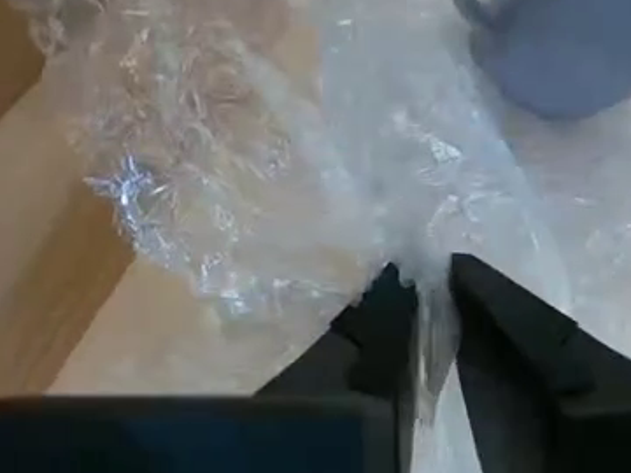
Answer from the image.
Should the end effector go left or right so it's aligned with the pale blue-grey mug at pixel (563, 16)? right
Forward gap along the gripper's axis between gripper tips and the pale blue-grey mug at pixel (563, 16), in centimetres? 9.9 centimetres
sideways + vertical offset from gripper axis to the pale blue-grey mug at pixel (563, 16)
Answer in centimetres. 4.9 centimetres to the right, 4.2 centimetres up
